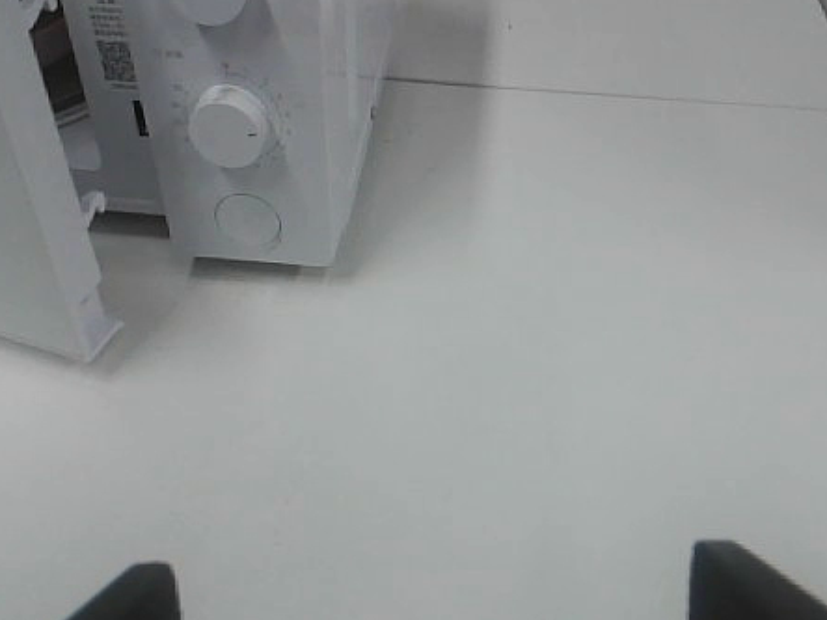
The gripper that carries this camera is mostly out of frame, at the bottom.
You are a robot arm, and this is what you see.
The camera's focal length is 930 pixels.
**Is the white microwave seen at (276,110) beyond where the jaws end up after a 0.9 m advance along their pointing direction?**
No.

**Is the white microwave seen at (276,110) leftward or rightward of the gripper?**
Should be left.

